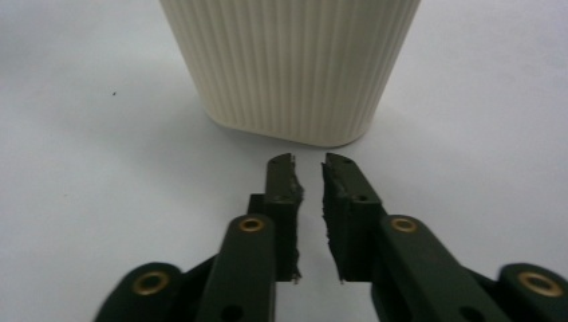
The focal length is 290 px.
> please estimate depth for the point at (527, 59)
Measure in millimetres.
Around 180 mm
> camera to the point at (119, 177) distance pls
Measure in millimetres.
Around 151 mm
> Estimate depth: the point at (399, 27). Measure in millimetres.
Around 102 mm
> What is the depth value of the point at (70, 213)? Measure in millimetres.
Around 142 mm
